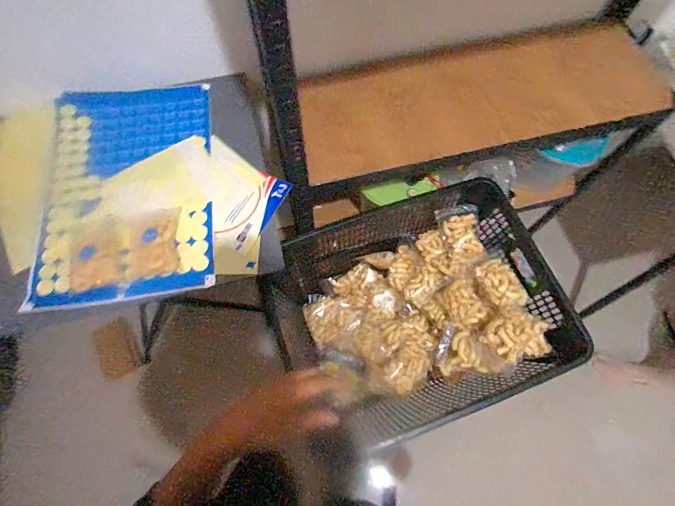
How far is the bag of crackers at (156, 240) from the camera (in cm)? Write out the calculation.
Edge pixels: (154, 213), (154, 277)
Real size ≈ 11.2 cm
Size in the image = 277 − 213 = 64 px
Focal length ≈ 360 px
Depth = focal length × real size ÷ size in the image = 360 × 11.2 ÷ 64 = 63.0 cm
